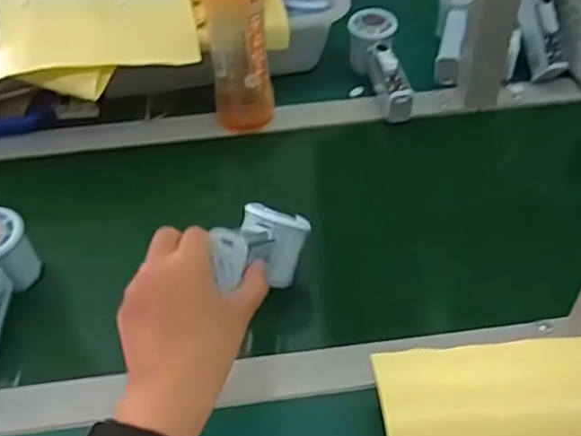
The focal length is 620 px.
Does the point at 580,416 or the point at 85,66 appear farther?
the point at 85,66

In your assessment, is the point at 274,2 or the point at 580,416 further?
the point at 274,2

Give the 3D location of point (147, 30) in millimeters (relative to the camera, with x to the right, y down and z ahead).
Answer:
(-150, -196, 674)

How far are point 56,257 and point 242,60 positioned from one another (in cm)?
35.1

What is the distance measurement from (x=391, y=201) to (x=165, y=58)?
18.89 inches

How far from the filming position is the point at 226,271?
40.8 centimetres

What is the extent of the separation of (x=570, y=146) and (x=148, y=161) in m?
0.53

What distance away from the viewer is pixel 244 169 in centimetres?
78.9

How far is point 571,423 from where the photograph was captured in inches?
16.18

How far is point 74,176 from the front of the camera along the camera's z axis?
2.513 ft

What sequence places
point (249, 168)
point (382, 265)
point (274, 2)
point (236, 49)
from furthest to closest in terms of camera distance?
point (382, 265), point (249, 168), point (274, 2), point (236, 49)

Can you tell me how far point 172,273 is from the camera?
1.241ft

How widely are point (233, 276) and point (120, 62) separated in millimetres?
337

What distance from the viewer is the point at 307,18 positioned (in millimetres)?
744

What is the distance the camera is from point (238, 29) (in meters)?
0.62

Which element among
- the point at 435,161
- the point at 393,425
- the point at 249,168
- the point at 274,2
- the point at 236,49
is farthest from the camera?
the point at 435,161

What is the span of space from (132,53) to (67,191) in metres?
0.21

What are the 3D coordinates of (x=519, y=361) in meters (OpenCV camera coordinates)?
(0.164, 0.103, 0.432)

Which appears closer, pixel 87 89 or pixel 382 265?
pixel 87 89

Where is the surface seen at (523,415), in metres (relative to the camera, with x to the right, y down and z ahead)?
(0.162, 0.138, 0.415)

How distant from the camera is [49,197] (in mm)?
768

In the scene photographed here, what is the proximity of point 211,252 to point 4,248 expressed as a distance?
0.22m

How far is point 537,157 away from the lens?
829 mm
